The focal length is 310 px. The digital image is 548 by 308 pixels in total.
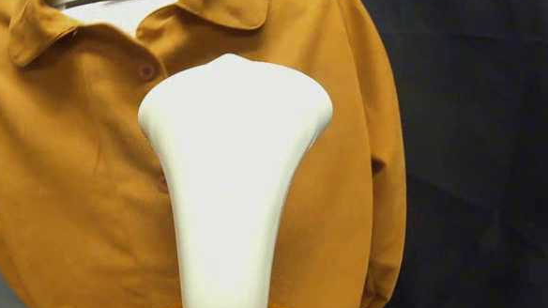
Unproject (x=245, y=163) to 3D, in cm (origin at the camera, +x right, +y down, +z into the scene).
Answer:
(-1.0, 0.4, 11.1)

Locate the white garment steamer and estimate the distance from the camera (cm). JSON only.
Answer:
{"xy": [229, 197], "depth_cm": 10.8}

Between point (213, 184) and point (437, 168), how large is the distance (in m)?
0.67

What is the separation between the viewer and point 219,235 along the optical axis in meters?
0.10

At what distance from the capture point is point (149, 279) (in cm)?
24.0

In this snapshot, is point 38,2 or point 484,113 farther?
point 484,113

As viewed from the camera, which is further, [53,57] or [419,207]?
[419,207]

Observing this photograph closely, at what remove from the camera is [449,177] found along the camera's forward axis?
2.012 feet

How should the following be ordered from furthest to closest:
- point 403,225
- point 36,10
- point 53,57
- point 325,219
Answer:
point 403,225, point 325,219, point 53,57, point 36,10

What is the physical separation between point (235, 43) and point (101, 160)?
149mm

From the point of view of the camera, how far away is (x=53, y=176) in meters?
0.20

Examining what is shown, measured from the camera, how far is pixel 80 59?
0.19 meters

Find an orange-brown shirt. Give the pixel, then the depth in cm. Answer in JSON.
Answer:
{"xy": [69, 197], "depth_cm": 21.2}

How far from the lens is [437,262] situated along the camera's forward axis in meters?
0.62

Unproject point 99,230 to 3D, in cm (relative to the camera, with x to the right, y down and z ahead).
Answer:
(-14.7, 7.4, 22.4)

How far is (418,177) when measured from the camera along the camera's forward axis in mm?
690

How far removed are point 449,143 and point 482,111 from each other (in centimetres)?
12.0

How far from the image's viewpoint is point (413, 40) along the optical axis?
25.80 inches

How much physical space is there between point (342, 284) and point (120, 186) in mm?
234
